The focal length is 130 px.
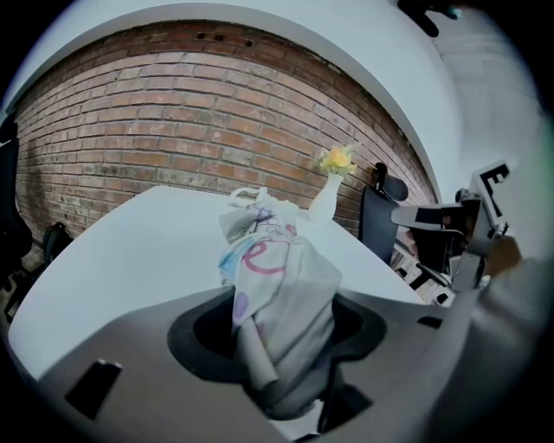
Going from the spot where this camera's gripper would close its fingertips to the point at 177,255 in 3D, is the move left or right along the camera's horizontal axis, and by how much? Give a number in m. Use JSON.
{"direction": "left", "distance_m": 0.181}

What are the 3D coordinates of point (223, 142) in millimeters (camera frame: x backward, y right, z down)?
(-419, -193, -291)

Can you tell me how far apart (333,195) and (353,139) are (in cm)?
35.8

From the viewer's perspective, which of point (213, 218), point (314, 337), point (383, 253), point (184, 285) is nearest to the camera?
point (314, 337)

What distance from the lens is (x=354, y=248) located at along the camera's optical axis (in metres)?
0.410

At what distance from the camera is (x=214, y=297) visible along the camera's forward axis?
0.255ft

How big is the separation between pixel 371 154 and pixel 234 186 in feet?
2.500

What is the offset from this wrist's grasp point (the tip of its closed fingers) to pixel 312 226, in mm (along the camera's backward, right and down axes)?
(-374, 126, -35)

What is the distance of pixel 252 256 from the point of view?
100mm

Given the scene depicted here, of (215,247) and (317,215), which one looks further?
(317,215)

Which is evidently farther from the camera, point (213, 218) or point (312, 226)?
point (312, 226)

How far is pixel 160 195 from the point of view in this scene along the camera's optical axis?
13.60 inches

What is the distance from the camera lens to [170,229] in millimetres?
239

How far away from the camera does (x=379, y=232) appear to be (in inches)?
24.52

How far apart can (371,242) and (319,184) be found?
0.416 meters

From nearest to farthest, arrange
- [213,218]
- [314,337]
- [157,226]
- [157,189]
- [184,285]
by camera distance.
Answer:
[314,337] < [184,285] < [157,226] < [213,218] < [157,189]

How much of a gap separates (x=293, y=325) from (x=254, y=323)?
1.04 inches

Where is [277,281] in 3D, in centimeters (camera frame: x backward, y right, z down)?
(-8.7, 0.1, 4.2)

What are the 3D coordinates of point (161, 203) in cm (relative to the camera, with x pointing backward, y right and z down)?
(-30.9, -33.7, -5.2)

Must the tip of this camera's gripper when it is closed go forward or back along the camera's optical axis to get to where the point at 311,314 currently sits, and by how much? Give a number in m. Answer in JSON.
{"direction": "back", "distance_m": 0.033}

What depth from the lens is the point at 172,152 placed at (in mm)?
378

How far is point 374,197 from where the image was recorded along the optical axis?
1.890 feet

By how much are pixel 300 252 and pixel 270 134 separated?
50.2 centimetres

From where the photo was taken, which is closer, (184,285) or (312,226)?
(184,285)

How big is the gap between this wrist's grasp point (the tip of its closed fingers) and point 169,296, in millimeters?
159

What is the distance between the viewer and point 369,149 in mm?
583

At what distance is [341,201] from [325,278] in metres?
0.701
